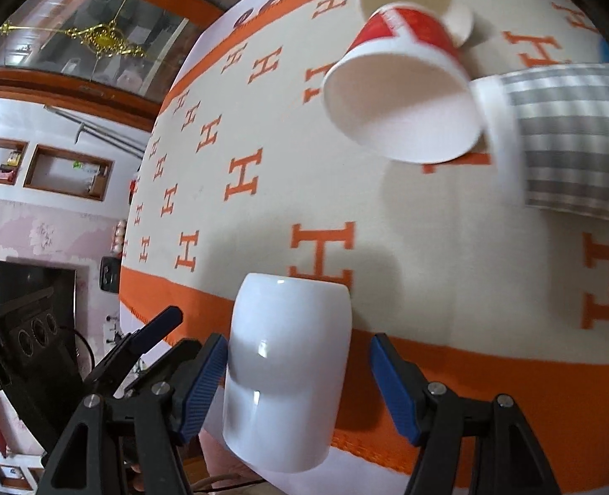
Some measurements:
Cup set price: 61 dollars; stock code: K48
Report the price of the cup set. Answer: The cup set costs 61 dollars.
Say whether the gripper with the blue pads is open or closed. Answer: The gripper is open.
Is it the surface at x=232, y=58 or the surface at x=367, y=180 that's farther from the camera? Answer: surface at x=232, y=58
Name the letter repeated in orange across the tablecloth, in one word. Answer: H
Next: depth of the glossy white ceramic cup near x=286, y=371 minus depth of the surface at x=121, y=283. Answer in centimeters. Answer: -37.4
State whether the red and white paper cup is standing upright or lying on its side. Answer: The red and white paper cup is lying on its side.
